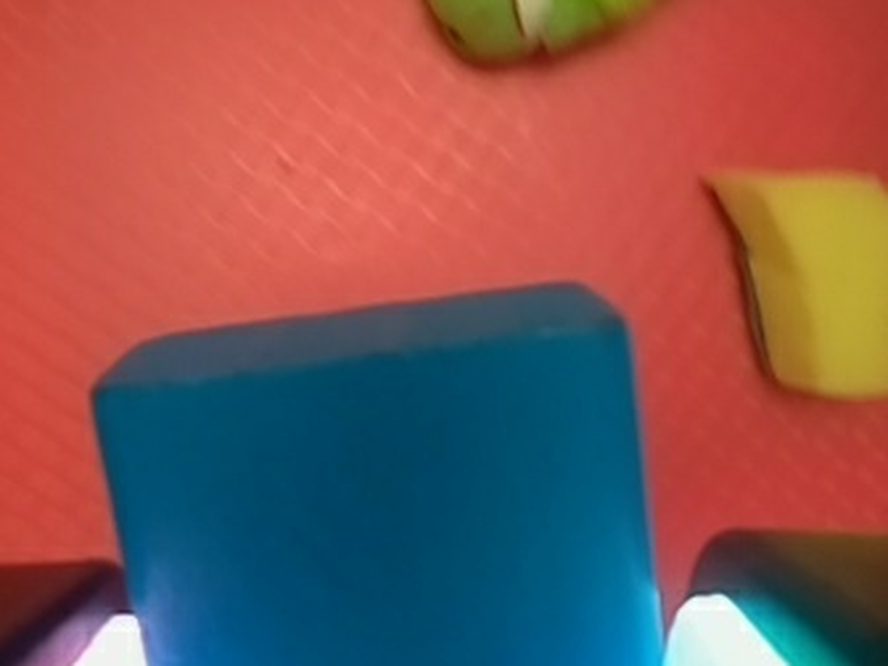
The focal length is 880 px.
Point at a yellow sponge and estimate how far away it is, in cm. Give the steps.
Pixel: (825, 239)
Edge pixels: (812, 173), (812, 392)
Apparent span = 392 − 173 = 219 px
Real span ≈ 5.4 cm
Distance from the camera = focal length × real span / apparent span = 880 × 5.4 / 219 = 21.7 cm
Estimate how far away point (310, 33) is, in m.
0.230
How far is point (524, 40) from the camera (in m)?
0.208
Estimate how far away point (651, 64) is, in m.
0.234
